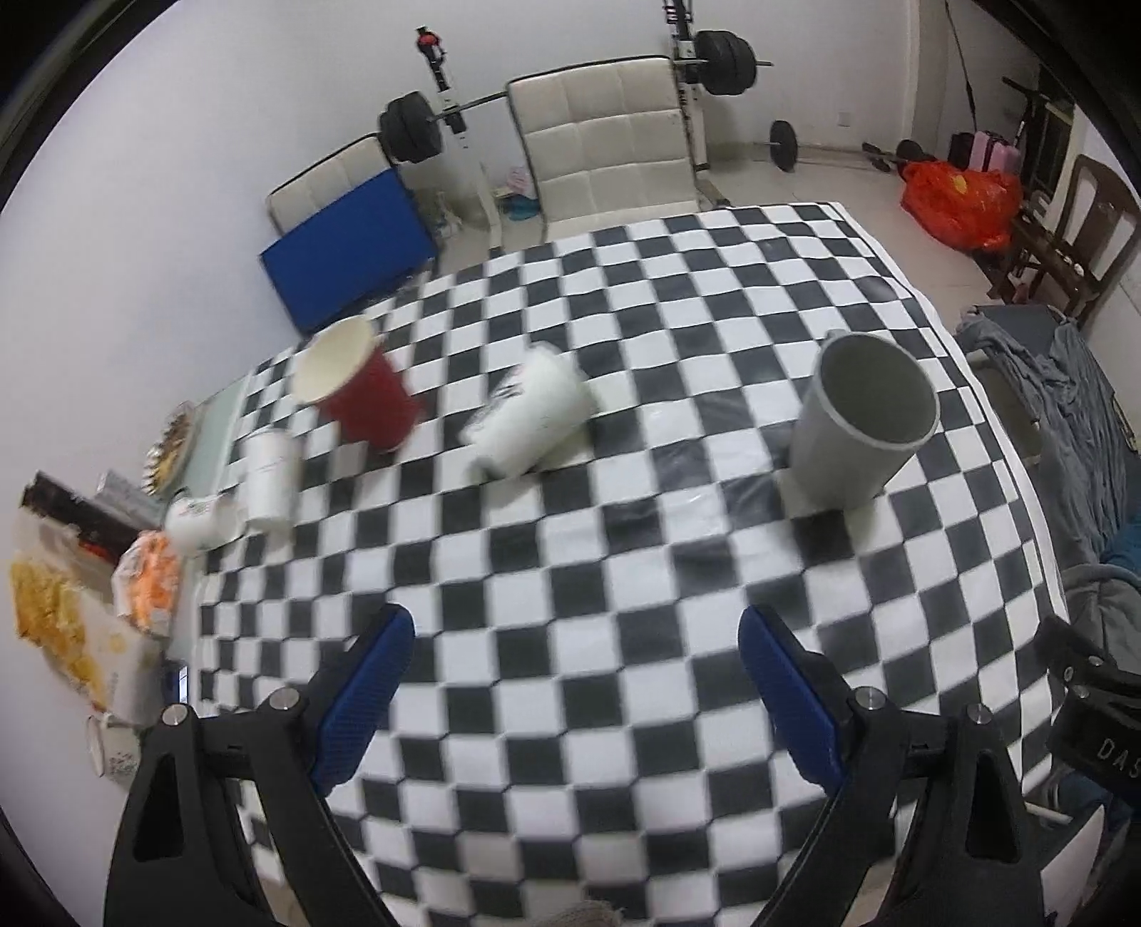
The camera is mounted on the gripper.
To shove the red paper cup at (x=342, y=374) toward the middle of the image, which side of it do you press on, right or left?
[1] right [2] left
[2] left

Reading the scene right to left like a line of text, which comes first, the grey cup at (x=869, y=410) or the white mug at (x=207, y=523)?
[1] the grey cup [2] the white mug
[1] the grey cup

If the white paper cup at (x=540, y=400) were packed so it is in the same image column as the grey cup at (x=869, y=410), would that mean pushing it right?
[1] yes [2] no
[1] yes

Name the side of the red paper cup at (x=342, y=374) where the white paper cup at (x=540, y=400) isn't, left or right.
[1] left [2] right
[1] left

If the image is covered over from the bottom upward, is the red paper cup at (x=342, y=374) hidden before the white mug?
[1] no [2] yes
[1] no

